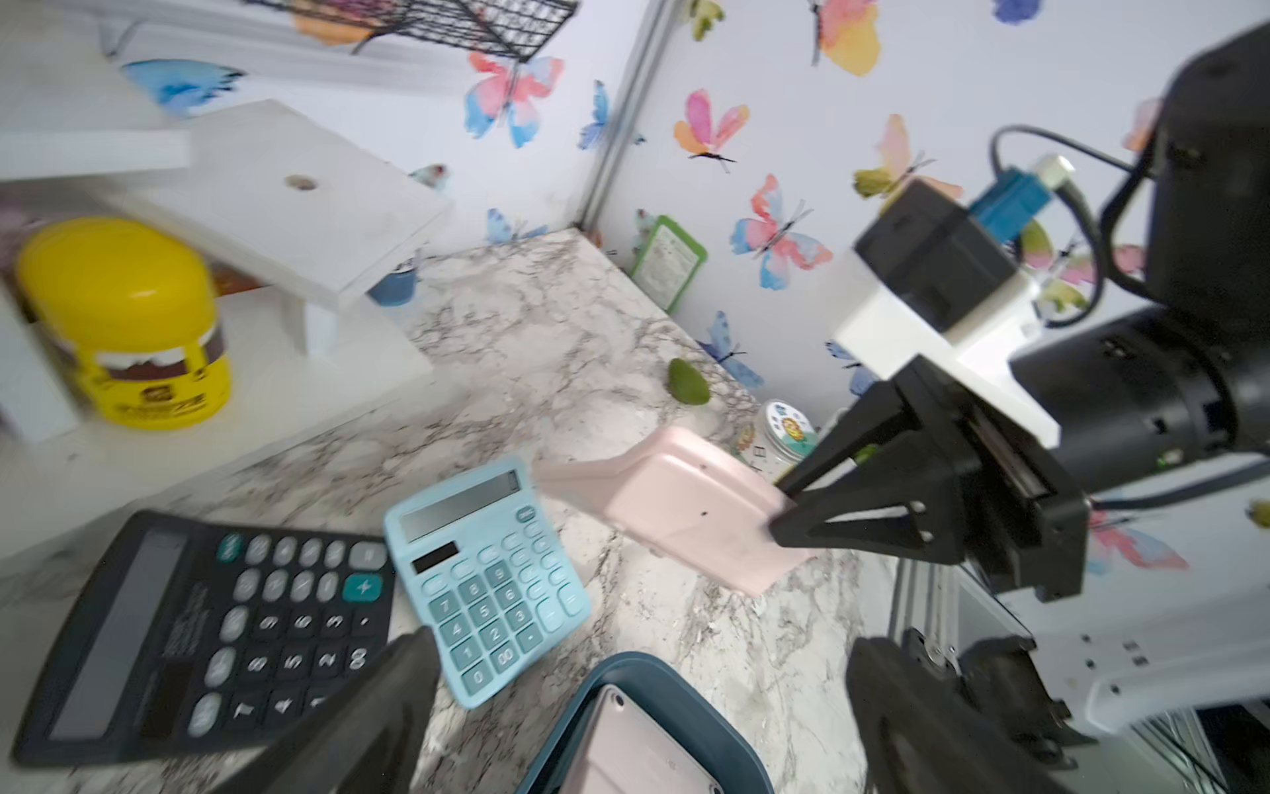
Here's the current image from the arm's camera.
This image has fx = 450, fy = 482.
If the image's left-right axis were reversed, which side of the black calculator at x=222, y=624 would the light-blue plastic calculator at x=487, y=574 be on: left or right?
left
If tape were laid horizontally from the left edge of the picture, which would it reach only using more tape, the black calculator at x=222, y=624 or the light-blue plastic calculator at x=487, y=574?
the light-blue plastic calculator
